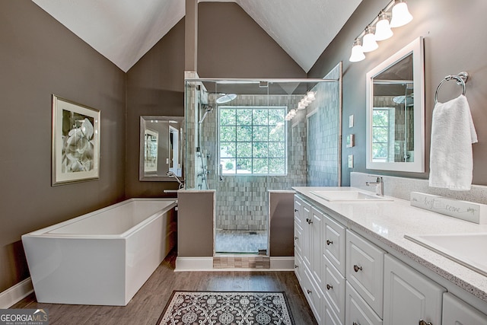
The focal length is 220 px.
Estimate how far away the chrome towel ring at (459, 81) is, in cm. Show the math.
Edges: (434, 103), (468, 73)
Real span ≈ 22.1 cm
Apparent span = √((468 - 434)² + (103 - 73)²) = 45 px
Depth = focal length × real span / apparent span = 220 × 22.1 / 45 = 108.0 cm
